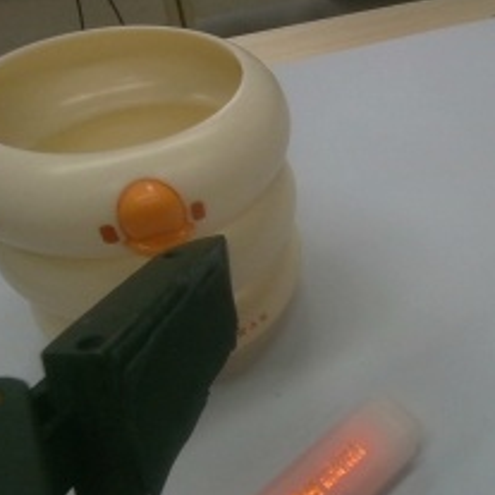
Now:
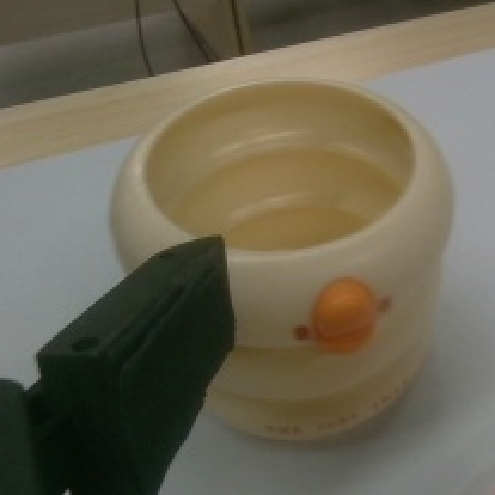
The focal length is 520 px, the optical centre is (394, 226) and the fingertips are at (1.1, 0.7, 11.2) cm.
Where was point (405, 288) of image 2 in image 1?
[223, 196]
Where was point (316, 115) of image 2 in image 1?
[168, 64]
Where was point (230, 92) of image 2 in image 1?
[72, 38]
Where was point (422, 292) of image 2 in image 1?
[252, 209]
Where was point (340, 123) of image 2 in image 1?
[191, 69]
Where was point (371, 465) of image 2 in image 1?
[233, 401]
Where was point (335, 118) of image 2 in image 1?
[186, 65]
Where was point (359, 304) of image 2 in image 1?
[164, 204]
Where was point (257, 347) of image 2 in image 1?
[72, 255]
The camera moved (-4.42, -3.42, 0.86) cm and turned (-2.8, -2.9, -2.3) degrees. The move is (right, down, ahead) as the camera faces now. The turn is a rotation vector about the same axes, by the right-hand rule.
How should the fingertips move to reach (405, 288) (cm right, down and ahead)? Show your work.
Same point in image 1: (223, 196)
Lens distortion: small
With the camera's turn undone = (223, 196) rotated by (2.8, 2.9, 2.3) degrees = (253, 165)
Parallax in x = 253 - 405 = -152 px
Pixels from centre = 253 - 394 = -141 px
Depth = (focal length · move right - pixels from centre · move ahead) / parallax = (520 · (-4.42) - (-141) · 0.86) / (-152) = (-2298.4 - (-121.26)) / (-152) = -2177.14 / (-152) = 14.3 cm
Right of the camera = (x - centre x) · depth / focal length = (405 - 394) · 14.3 / 520 = 0.3 cm
Down from the camera = (y - centre y) · depth / focal length = (288 - 226) · 14.3 / 520 = 1.7 cm
Offset = (right, down, depth) - fingertips = (0.3, 1.7, 14.3) - (1.1, 0.7, 11.2) = (-0.8, 1.0, 3.1) cm
Between the fingers? no
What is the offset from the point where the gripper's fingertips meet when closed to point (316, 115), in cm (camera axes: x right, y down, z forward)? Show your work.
Same point in image 1: (168, 64)
Lens distortion: small
With the camera's turn undone = (168, 64) rotated by (2.8, 2.9, 2.3) degrees = (202, 31)
Parallax in x = 202 - 316 = -114 px
Pixels from centre = 202 - 394 = -192 px
Depth = (focal length · move right - pixels from centre · move ahead) / parallax = (520 · (-4.42) - (-192) · 0.86) / (-114) = (-2298.4 - (-165.12)) / (-114) = -2133.28 / (-114) = 18.7 cm
Right of the camera = (x - centre x) · depth / focal length = (316 - 394) · 18.7 / 520 = -2.8 cm
Down from the camera = (y - centre y) · depth / focal length = (115 - 226) · 18.7 / 520 = -4.0 cm
Offset = (right, down, depth) - fingertips = (-2.8, -4.0, 18.7) - (1.1, 0.7, 11.2) = (-3.9, -4.7, 7.5) cm
Between the fingers? no
